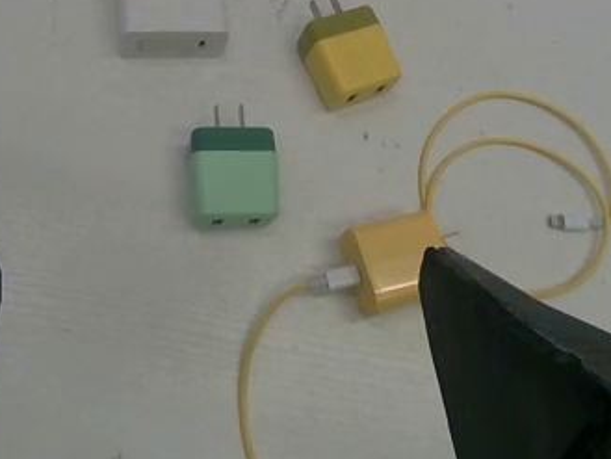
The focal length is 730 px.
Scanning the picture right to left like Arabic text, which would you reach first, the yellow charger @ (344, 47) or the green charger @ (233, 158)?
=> the yellow charger
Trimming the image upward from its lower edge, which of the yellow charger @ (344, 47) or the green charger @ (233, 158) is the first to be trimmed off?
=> the green charger
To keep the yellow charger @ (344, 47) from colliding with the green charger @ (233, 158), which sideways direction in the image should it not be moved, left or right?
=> left
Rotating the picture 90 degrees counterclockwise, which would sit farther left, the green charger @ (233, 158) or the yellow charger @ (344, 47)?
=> the yellow charger
